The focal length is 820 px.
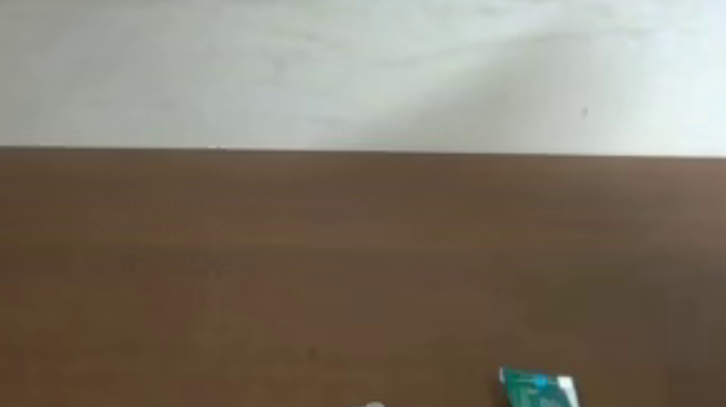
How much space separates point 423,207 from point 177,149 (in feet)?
0.68

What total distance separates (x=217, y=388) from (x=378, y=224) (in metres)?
0.18

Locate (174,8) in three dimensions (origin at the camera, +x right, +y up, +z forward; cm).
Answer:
(-13.7, 14.0, 59.3)

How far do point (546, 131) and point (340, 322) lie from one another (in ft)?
0.91

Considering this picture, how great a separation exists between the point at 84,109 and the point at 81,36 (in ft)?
0.19

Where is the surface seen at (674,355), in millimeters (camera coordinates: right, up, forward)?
(152, -75, 406)

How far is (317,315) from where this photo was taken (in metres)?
0.43

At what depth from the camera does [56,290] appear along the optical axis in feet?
1.47

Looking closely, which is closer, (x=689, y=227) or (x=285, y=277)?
(x=285, y=277)

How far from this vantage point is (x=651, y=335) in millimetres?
421

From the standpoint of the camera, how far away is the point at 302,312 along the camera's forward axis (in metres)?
0.43

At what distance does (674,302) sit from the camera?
0.45m

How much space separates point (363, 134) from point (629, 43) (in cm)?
20.1

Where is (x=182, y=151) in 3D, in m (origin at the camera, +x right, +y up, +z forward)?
(-0.141, 0.039, 0.627)

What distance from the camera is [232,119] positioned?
0.63 m

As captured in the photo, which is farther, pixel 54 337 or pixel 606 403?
pixel 54 337

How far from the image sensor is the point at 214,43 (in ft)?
1.98

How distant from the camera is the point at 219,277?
46.4 cm

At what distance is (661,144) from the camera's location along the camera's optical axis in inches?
24.84

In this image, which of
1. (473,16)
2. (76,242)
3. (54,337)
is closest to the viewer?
(54,337)

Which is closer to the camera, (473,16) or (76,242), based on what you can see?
(76,242)

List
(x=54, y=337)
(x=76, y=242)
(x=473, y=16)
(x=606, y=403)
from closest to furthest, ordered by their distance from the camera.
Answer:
(x=606, y=403) < (x=54, y=337) < (x=76, y=242) < (x=473, y=16)

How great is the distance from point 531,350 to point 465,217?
145 mm
